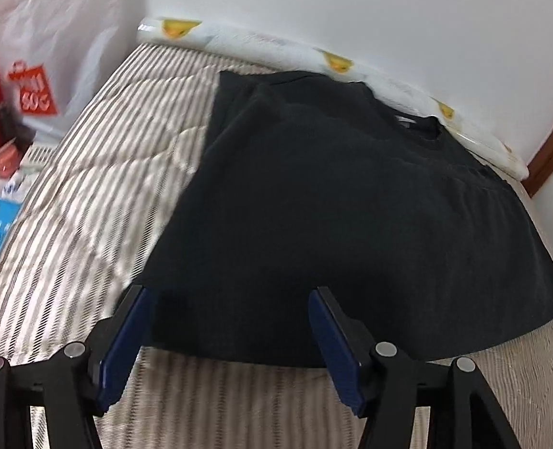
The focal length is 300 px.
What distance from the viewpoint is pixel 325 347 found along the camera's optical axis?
0.315 feet

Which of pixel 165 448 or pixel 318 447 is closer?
pixel 165 448

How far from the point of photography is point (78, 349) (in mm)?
64

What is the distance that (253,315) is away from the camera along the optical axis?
15.0 cm

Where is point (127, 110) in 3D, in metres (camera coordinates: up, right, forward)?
(0.111, -0.141, 0.244)

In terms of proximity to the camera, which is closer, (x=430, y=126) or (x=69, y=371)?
(x=69, y=371)

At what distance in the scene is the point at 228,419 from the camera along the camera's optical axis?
0.13 meters

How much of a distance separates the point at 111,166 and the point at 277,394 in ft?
0.65

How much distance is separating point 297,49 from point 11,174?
48.8 cm

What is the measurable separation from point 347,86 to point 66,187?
0.36 meters

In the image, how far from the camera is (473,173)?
0.38 metres

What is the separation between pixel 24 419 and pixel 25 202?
17.4 centimetres

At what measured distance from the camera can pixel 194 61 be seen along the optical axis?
1.119 feet

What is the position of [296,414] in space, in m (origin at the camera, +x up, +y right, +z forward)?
(-0.105, 0.015, 0.140)

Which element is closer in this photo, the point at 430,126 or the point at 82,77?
the point at 82,77

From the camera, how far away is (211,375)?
0.461ft

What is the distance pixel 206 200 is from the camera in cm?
17.9
